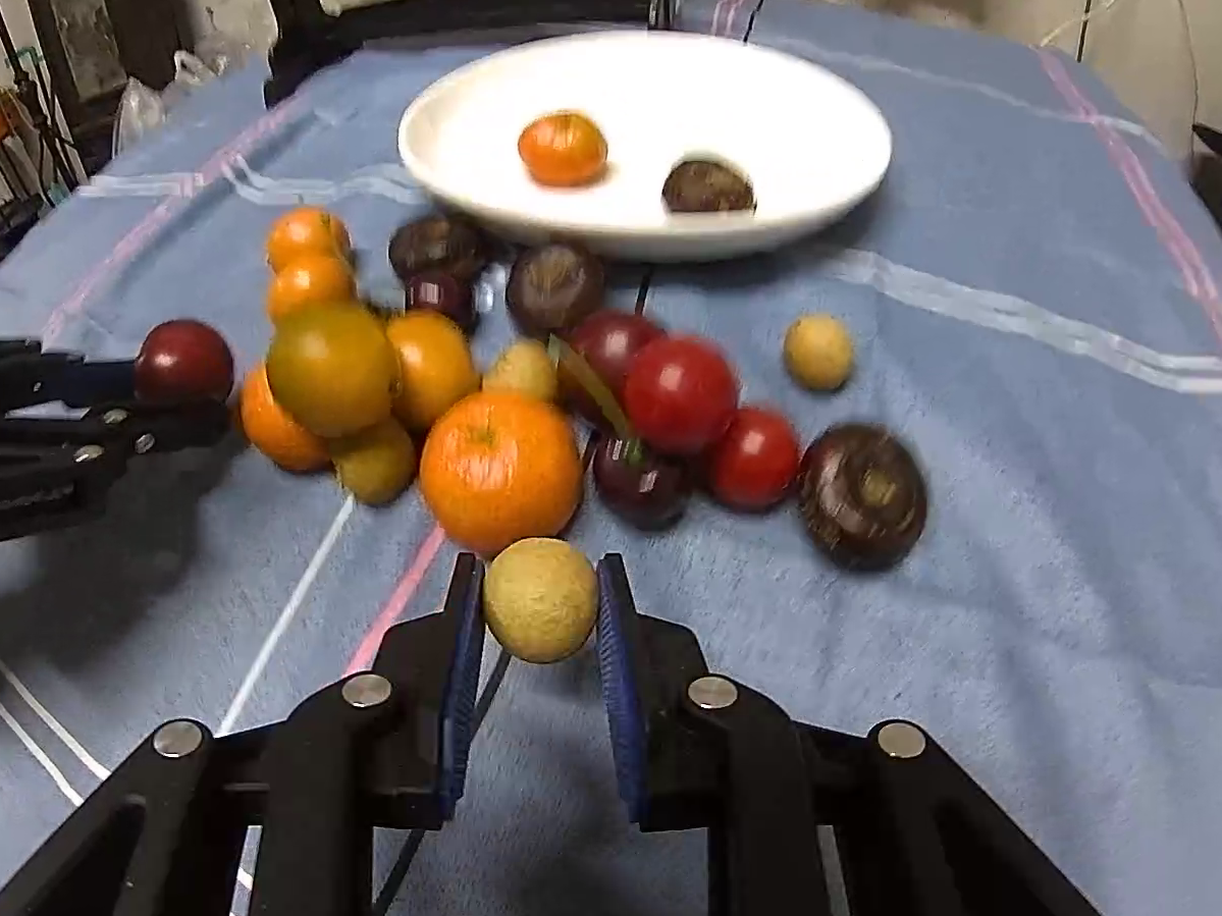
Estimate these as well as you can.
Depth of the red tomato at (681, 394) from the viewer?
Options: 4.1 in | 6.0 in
6.0 in
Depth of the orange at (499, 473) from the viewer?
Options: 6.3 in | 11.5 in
6.3 in
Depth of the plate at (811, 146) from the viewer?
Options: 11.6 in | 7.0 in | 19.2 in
11.6 in
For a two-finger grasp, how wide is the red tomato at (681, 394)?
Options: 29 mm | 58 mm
29 mm
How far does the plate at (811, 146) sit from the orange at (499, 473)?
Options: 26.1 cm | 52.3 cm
26.1 cm
